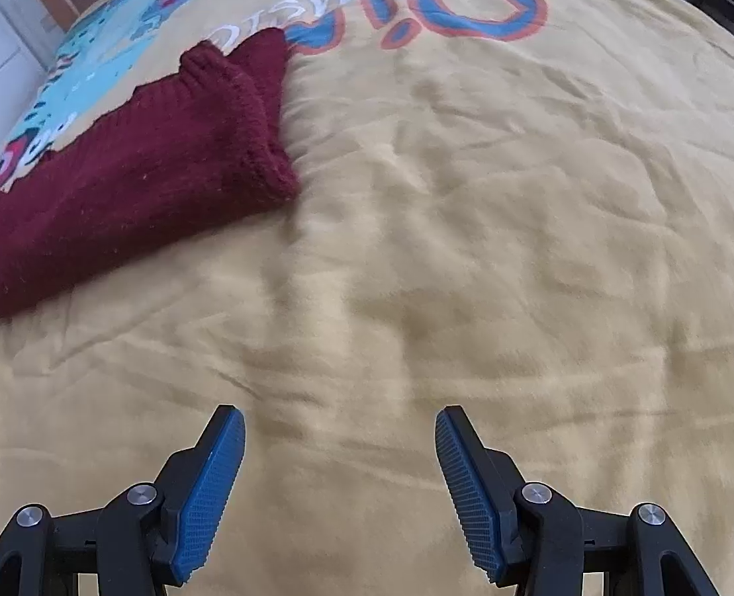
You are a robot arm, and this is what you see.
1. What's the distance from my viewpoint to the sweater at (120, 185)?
9.0 inches
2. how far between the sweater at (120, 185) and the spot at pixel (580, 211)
10.6 inches
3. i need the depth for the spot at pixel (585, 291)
5.8 inches
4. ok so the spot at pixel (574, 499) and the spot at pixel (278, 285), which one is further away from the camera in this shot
the spot at pixel (278, 285)
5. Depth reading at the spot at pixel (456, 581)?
4.5 inches
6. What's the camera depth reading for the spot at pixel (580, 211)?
6.3 inches
